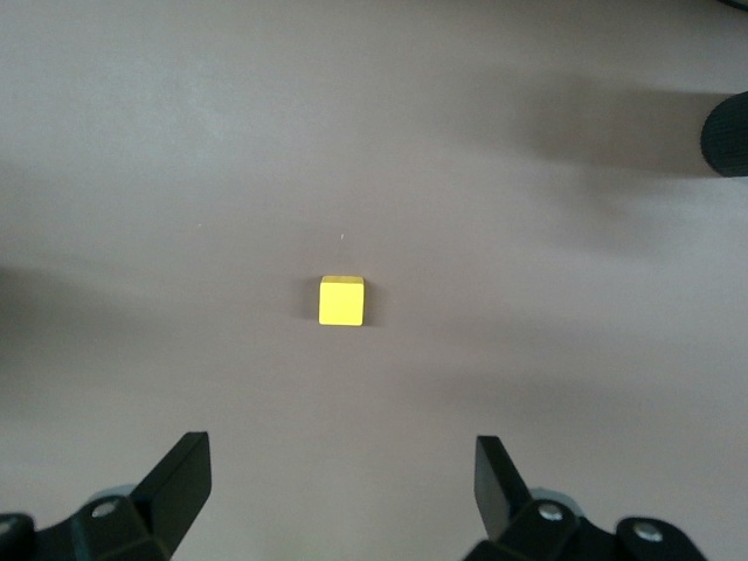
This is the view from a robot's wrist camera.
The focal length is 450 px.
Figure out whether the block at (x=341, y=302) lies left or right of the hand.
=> Left, I think.
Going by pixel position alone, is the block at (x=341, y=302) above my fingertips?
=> Yes.
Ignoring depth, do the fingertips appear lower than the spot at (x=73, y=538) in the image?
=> No.
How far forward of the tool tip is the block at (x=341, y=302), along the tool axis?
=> 35.6 cm in the pointing direction.
